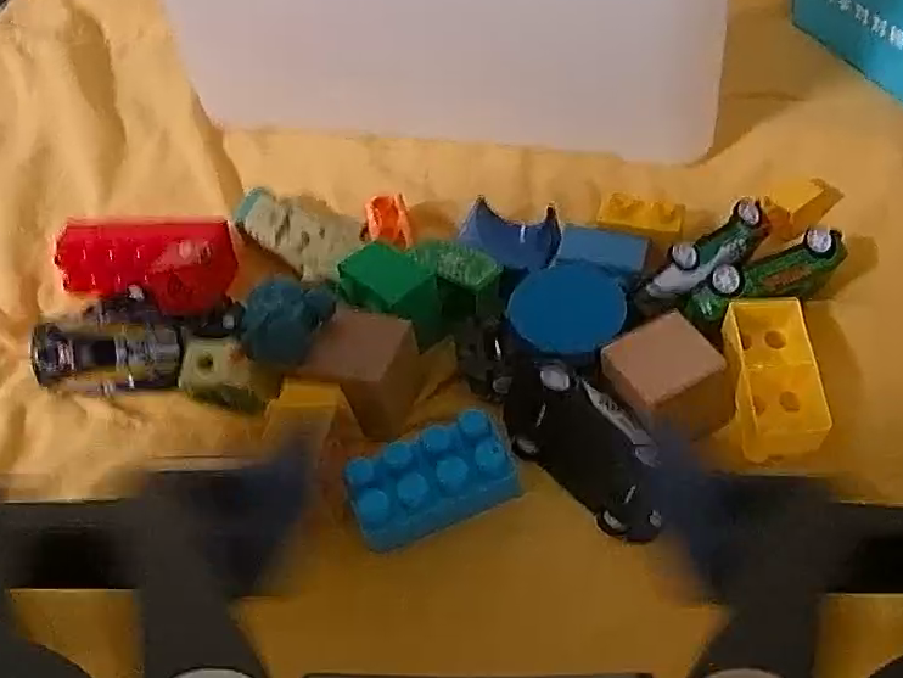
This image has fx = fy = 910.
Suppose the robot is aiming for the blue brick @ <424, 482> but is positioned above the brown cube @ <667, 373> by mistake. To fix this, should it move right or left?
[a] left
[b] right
[a]
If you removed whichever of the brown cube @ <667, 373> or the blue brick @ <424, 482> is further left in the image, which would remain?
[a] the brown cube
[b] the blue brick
[a]
